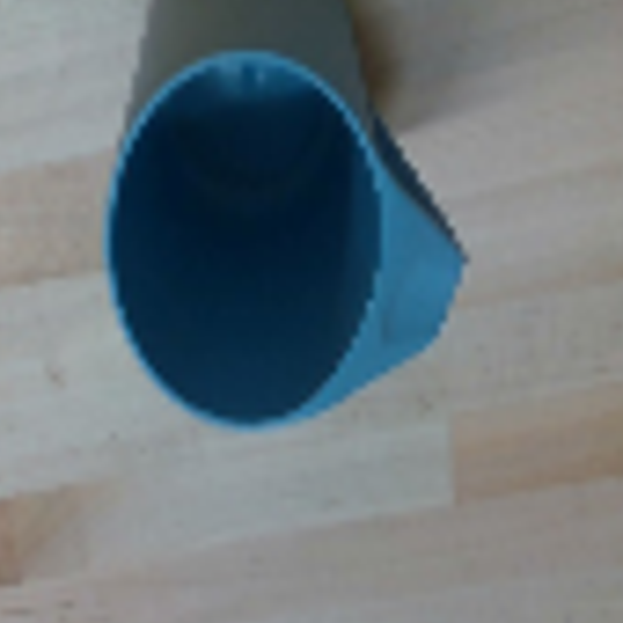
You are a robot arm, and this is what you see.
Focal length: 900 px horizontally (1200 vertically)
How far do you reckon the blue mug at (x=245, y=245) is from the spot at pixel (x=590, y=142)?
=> 13.1 cm
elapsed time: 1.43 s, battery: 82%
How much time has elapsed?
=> The elapsed time is 1.43 s.
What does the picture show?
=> A blue, mug-like container with a wide open rim and a part sticking out on its right side sits on a light wooden surface.
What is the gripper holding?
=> No gripper is visible
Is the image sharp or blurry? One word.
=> Blurry
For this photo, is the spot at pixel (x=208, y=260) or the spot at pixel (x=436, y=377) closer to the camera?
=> the spot at pixel (x=208, y=260)
